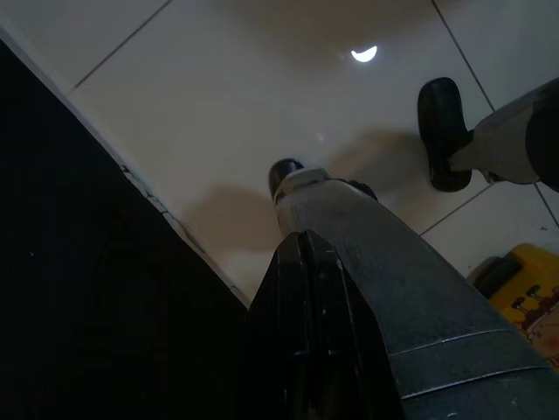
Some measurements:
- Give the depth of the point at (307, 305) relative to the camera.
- 7.4 centimetres
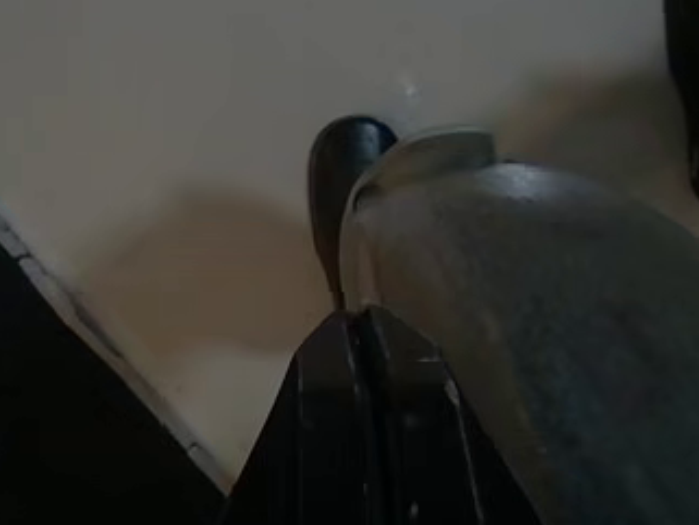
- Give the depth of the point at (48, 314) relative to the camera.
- 57.3 centimetres
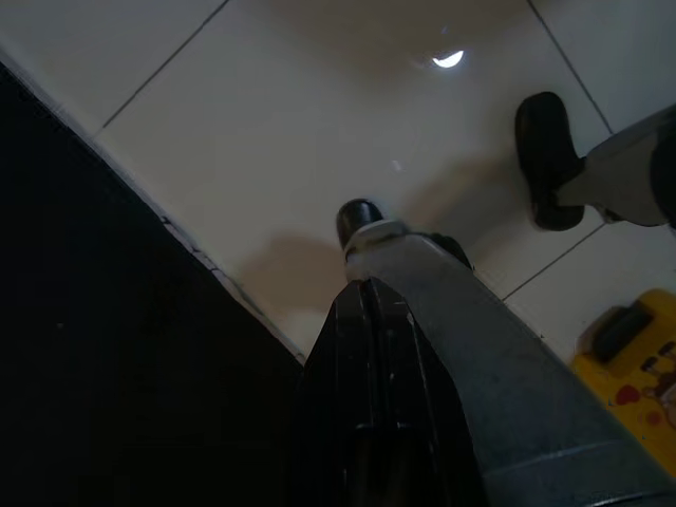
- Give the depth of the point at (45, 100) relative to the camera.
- 53.1 centimetres
